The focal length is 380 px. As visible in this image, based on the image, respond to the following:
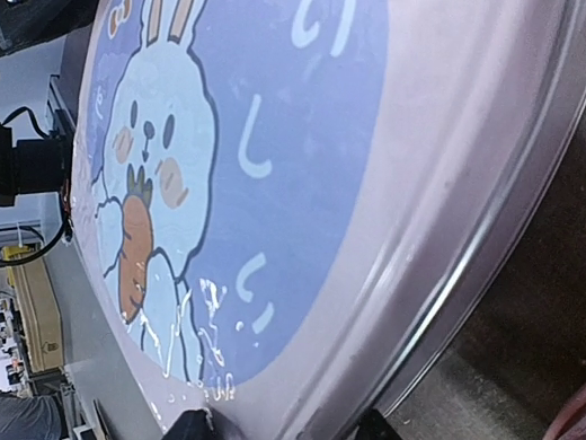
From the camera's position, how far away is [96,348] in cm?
40.6

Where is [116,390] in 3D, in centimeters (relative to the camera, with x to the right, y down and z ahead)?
(-19.4, 19.0, 36.5)

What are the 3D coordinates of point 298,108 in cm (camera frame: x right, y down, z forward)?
(0.1, -1.7, 5.7)

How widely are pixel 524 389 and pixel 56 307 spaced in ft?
2.235

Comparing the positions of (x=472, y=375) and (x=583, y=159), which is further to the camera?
(x=472, y=375)

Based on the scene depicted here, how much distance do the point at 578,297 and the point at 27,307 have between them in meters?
0.712

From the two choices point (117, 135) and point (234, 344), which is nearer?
point (234, 344)

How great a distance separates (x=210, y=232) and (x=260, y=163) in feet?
0.066

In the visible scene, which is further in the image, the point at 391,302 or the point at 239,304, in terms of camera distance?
the point at 239,304

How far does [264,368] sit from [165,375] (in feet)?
0.153

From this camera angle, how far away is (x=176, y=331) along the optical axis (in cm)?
9.0

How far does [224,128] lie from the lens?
2.76 inches

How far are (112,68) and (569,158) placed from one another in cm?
14.1

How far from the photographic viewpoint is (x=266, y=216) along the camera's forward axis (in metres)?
0.064

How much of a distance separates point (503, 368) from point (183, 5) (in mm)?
130

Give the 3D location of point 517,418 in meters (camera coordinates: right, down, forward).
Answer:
(0.069, 0.059, 0.092)

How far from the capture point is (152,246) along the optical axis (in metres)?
0.095

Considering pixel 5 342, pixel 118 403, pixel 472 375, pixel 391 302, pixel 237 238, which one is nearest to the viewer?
pixel 391 302

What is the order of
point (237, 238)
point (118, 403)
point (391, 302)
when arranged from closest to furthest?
point (391, 302) < point (237, 238) < point (118, 403)

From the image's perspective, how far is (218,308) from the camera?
76 millimetres

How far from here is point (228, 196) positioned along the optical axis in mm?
71

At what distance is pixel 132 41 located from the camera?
102 mm

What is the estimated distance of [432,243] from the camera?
0.046 m
